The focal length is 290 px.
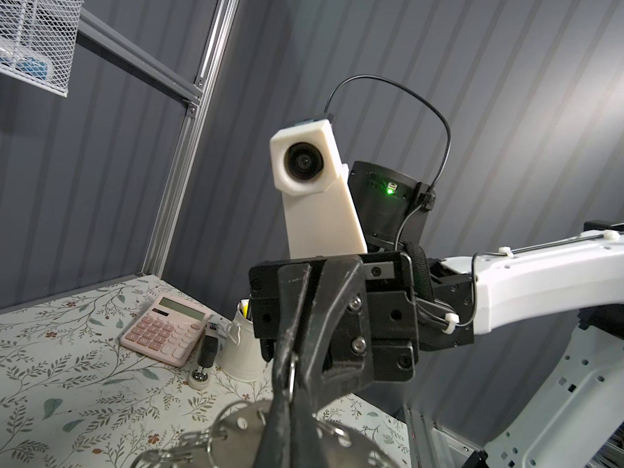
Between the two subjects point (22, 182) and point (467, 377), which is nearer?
point (22, 182)

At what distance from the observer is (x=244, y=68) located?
0.708 m

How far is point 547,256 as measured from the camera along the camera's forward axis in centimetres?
30.1

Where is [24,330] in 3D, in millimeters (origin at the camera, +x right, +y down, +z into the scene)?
(-459, 143, 421)

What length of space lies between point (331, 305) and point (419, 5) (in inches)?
27.90

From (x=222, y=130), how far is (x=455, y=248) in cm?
60.5

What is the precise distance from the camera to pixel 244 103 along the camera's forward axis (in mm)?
713

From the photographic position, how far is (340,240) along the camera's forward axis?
0.619 feet

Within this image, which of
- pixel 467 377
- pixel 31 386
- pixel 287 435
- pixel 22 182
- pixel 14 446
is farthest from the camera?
pixel 467 377

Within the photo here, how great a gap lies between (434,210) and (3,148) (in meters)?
0.758

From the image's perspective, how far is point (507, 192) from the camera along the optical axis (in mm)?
618

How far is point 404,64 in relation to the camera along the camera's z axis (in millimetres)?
638

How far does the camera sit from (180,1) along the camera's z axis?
0.585 m

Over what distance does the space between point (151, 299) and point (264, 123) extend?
1.554 ft

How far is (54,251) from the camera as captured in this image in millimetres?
514

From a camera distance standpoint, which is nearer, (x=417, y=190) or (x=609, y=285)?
(x=417, y=190)

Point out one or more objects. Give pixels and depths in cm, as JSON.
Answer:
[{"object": "pink calculator", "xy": [165, 330], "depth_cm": 53.2}, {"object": "white cup", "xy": [239, 350], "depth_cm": 51.8}]

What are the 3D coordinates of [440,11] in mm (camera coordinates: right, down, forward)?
(255, -419, 619)
